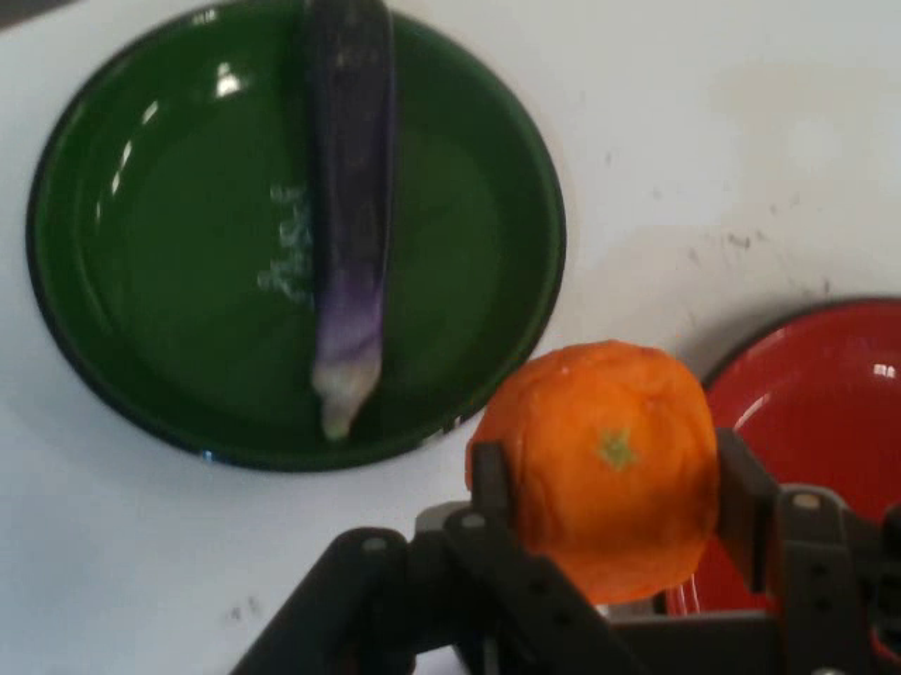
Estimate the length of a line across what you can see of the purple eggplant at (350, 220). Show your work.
Real size ≈ 3.2 cm
Edge pixels: (314, 220), (389, 220)
Size in pixels = 389 − 314 = 75 px
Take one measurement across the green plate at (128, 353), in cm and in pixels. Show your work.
Real size ≈ 22.0 cm
Edge pixels: (29, 198), (561, 276)
Size in pixels = √((561 − 29)² + (276 − 198)²) = 538 px
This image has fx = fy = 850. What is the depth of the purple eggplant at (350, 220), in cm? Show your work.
Depth = focal length × real size ÷ size in pixels = 850 × 3.2 ÷ 75 = 36.3 cm
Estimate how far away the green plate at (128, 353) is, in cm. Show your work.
Depth = focal length × real size ÷ size in pixels = 850 × 22.0 ÷ 538 = 34.8 cm
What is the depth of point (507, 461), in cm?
17.0
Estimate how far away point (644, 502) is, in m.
0.164
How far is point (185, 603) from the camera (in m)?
0.338
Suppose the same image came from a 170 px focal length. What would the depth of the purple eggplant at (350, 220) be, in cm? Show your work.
Depth = focal length × real size ÷ size in pixels = 170 × 3.2 ÷ 75 = 7.3 cm
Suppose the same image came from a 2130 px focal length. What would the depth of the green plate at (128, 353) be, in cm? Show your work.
Depth = focal length × real size ÷ size in pixels = 2130 × 22.0 ÷ 538 = 87.1 cm
